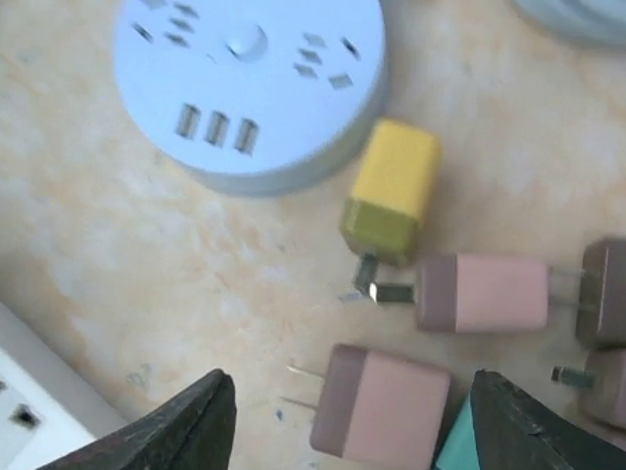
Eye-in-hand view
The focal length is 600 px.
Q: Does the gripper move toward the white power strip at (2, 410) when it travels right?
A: Nope
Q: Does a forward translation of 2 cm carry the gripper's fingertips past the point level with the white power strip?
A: Nope
